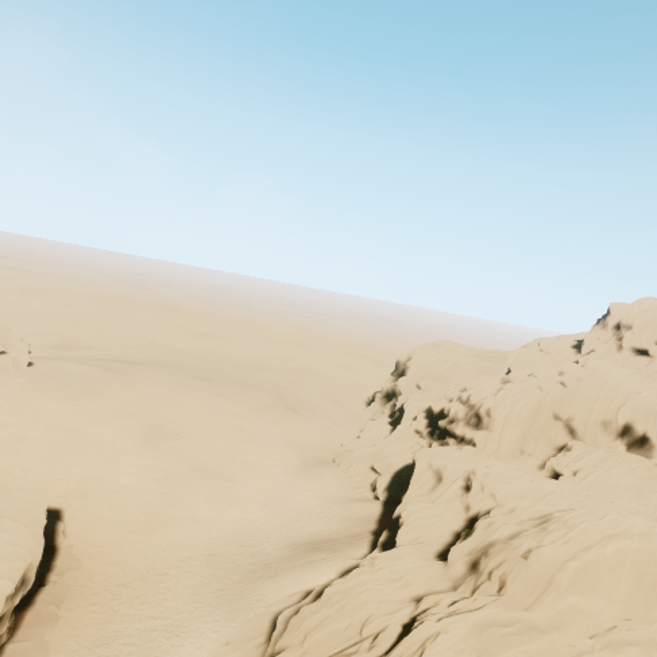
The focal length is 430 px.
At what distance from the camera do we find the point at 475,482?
1207 inches

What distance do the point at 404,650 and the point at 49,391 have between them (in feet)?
129

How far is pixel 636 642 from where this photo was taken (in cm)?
1731

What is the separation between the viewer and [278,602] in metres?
26.6

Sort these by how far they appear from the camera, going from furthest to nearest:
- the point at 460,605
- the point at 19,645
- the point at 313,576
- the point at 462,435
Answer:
the point at 462,435, the point at 313,576, the point at 19,645, the point at 460,605

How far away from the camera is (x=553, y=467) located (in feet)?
110

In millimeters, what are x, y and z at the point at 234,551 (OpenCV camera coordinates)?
(-7155, 16996, 32048)

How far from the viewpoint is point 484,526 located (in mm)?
24203

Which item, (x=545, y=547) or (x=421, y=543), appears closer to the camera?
(x=545, y=547)

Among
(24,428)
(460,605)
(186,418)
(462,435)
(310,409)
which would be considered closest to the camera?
(460,605)

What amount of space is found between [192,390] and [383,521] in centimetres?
2894

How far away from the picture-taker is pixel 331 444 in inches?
2227

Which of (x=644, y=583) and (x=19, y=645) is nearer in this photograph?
(x=644, y=583)

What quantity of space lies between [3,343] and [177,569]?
33873mm

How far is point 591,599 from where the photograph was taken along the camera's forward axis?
61.0 ft

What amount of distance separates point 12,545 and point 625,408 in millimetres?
41999

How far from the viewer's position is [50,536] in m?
27.5

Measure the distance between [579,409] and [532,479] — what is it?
959cm

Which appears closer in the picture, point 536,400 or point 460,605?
point 460,605

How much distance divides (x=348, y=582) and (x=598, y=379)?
27.0m

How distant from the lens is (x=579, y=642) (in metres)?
17.1

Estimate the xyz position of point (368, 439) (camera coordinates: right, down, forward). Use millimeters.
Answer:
(5417, 15023, 57096)

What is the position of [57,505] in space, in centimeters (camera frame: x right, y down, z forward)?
(-1925, 1267, 3023)
